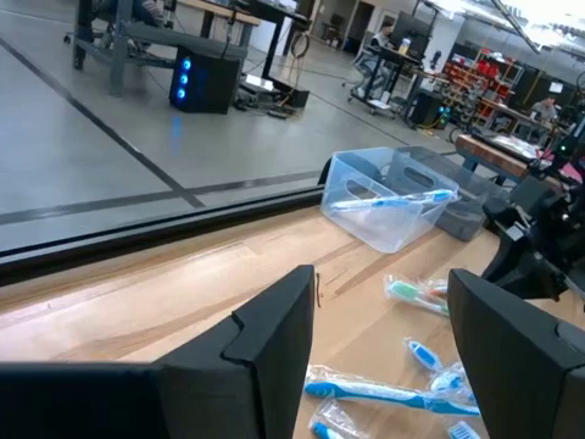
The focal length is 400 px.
Query: Does the hand have to go higher or lower in its camera image to point at the toothbrush at [339, 389]?
Result: down
Query: What's the horizontal offset of the toothbrush at [339, 389] from the tool tip in this view (centimetres)?
Result: left: 1.5 centimeters
Query: Tool tip moves 8 centimeters along its heading. Still short of the toothbrush at [339, 389] afterwards?
Result: yes
